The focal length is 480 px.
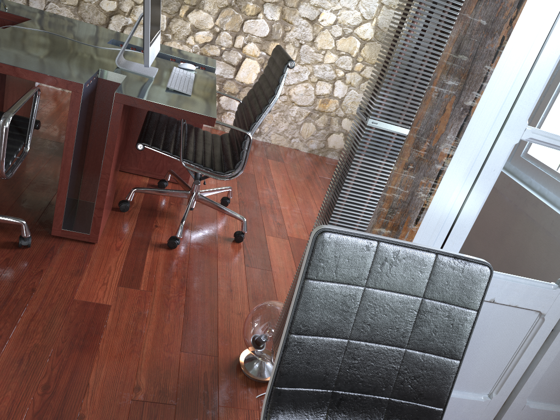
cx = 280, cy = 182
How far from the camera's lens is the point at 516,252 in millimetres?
1480

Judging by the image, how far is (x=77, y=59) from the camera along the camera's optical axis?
2224mm

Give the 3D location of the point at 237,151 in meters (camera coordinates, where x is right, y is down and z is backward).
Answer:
(-0.21, -0.16, -2.45)

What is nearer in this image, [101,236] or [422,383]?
[422,383]

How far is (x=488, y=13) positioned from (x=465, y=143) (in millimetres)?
328

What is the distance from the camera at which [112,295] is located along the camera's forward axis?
1.97m

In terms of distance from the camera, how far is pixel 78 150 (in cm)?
214

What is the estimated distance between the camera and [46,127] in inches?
127

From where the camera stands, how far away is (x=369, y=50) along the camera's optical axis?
4.14 m

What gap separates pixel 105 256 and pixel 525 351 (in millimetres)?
1725

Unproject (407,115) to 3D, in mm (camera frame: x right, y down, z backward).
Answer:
(327, -174, -1242)

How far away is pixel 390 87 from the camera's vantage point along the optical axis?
1185 millimetres

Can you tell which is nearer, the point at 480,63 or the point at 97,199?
the point at 480,63

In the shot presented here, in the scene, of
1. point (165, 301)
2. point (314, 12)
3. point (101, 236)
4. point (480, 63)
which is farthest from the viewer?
point (314, 12)

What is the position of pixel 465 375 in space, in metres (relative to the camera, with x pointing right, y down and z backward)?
(0.64, 0.67, -1.69)

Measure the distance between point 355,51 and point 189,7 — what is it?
1.42 meters

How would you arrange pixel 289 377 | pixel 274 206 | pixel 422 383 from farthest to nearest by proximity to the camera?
pixel 274 206 > pixel 422 383 > pixel 289 377

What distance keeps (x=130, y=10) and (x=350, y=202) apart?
124 inches

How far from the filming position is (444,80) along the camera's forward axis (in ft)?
3.92

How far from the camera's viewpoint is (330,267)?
995 mm

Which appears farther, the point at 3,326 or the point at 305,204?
the point at 305,204

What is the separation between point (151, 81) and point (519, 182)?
1635mm

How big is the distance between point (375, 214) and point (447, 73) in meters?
0.41
